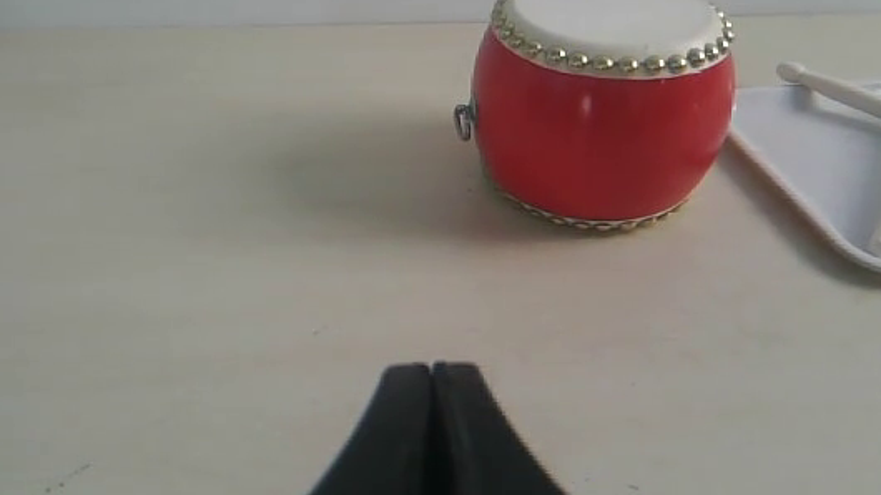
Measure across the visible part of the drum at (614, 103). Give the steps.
Actual size: about 13.4 cm
Opposite edges: (477, 52), (721, 144)
Size in pixels = sqrt((721 - 477)^2 + (144 - 52)^2) = 261 px
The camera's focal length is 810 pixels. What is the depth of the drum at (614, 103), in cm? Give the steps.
Distance = focal length * actual size / size in pixels = 810 * 13.4 / 261 = 41.6 cm
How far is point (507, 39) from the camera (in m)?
0.407
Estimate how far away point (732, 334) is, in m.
0.375
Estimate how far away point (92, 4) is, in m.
0.641
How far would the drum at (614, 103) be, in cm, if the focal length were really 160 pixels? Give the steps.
Distance = focal length * actual size / size in pixels = 160 * 13.4 / 261 = 8.2 cm
